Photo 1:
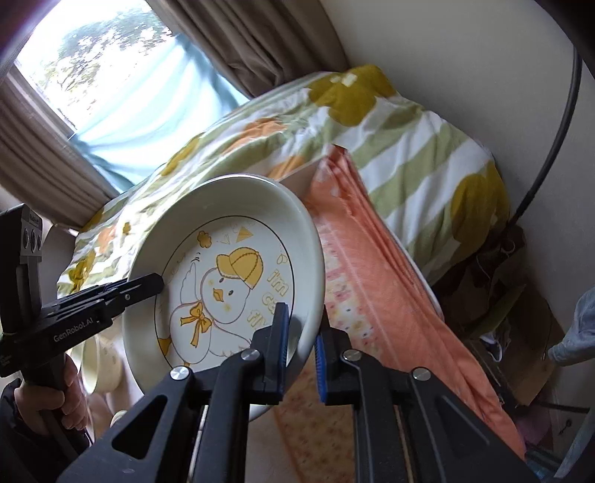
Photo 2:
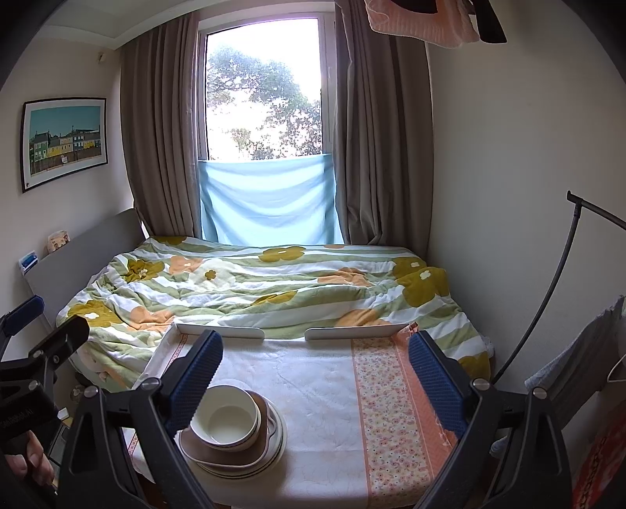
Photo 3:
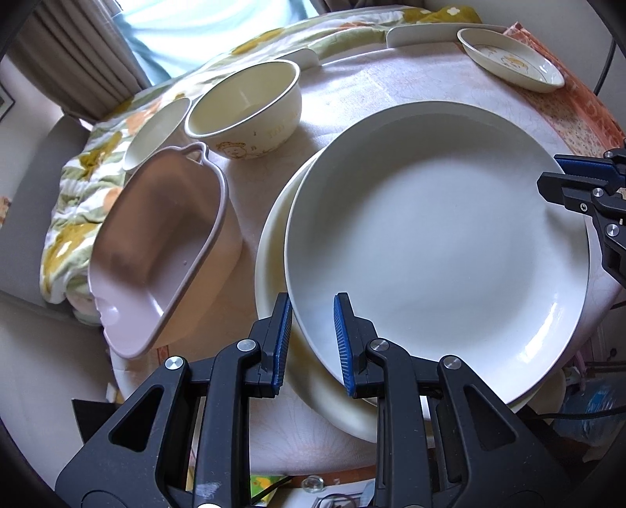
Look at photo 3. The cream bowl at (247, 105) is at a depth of 22.5 cm.
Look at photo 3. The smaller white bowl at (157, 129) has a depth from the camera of 24.4 cm.
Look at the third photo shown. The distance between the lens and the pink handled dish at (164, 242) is 20.8 cm.
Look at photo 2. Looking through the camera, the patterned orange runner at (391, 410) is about 39.5 cm away.
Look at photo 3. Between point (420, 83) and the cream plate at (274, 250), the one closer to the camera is the cream plate at (274, 250).
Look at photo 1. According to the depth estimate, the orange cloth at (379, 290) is 18.6 cm from the camera.
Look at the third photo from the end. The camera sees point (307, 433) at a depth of 15.0 cm.
